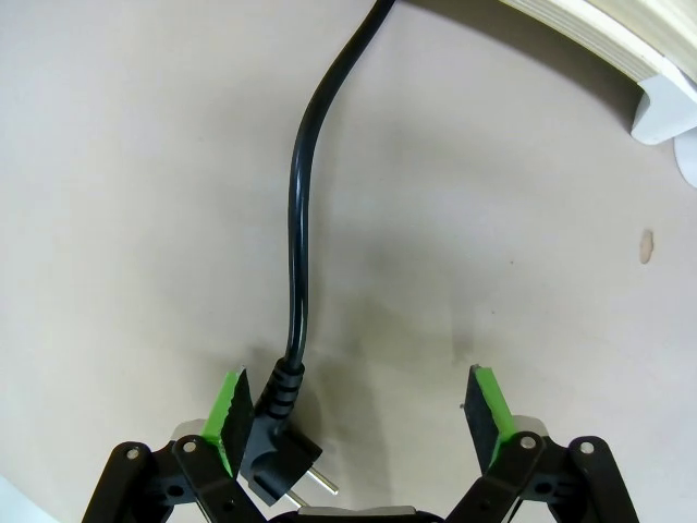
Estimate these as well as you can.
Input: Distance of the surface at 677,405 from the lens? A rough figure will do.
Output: 16 centimeters or so.
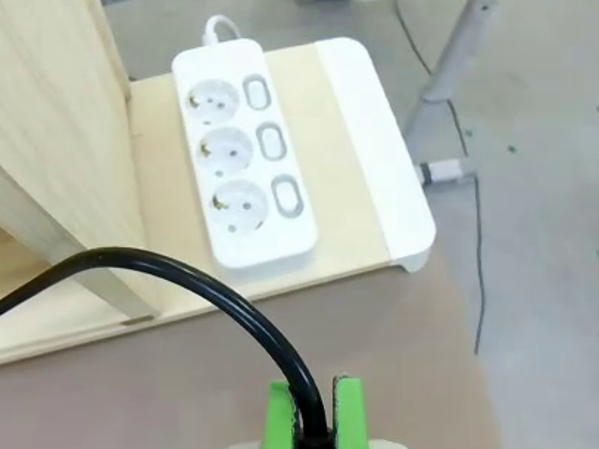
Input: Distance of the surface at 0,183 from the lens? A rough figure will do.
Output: 13 centimeters or so.
